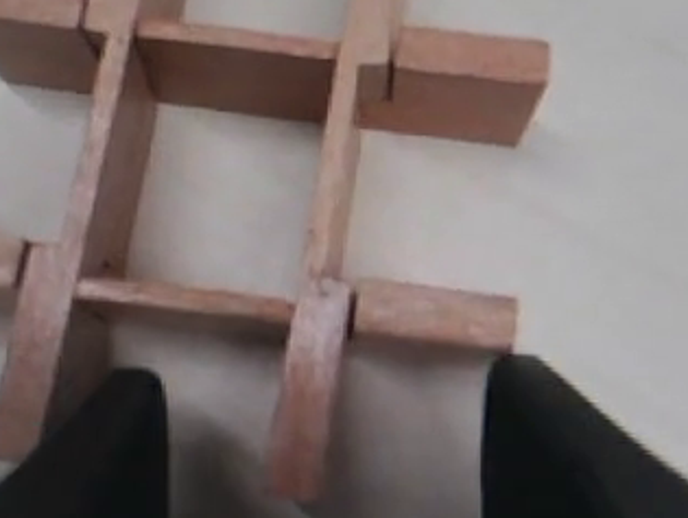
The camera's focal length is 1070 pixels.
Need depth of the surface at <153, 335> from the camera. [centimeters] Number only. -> 14.5
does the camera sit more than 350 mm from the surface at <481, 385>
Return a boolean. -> False
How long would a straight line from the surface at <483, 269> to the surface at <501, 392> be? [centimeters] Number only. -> 3.8
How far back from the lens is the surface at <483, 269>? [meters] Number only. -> 0.147
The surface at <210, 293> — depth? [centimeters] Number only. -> 12.5
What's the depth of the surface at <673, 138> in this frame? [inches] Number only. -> 5.9
